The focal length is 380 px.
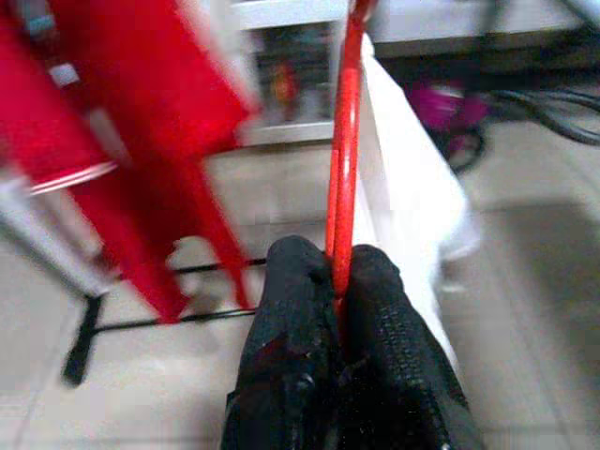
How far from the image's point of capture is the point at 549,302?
0.856 m

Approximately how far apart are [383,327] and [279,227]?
3.318 ft

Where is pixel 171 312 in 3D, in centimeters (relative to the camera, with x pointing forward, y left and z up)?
(74.8, 25.0, -17.8)

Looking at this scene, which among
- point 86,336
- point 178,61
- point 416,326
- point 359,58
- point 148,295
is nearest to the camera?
point 416,326

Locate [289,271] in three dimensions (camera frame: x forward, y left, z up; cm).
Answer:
(7.4, 0.2, -1.0)

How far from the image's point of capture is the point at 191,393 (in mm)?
827

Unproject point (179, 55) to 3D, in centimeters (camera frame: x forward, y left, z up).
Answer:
(36.2, 11.3, 15.9)

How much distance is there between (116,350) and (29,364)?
21.5 cm

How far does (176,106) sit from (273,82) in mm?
788

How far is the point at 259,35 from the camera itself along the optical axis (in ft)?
3.270

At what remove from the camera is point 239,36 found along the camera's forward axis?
37.51 inches

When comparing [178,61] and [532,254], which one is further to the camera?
[532,254]

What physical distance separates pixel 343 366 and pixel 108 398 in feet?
3.170

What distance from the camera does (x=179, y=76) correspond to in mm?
372

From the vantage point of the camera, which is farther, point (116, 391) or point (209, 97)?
point (116, 391)

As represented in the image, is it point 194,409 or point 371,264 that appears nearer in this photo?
point 371,264

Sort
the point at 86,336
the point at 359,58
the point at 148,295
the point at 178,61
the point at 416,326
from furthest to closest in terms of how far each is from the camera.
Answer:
the point at 86,336
the point at 148,295
the point at 178,61
the point at 359,58
the point at 416,326

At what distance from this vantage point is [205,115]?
398mm

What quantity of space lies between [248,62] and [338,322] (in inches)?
41.89

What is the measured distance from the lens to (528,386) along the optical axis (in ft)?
2.551

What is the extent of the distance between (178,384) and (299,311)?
890mm

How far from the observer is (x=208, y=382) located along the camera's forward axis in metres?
0.834

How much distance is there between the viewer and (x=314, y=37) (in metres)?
0.991
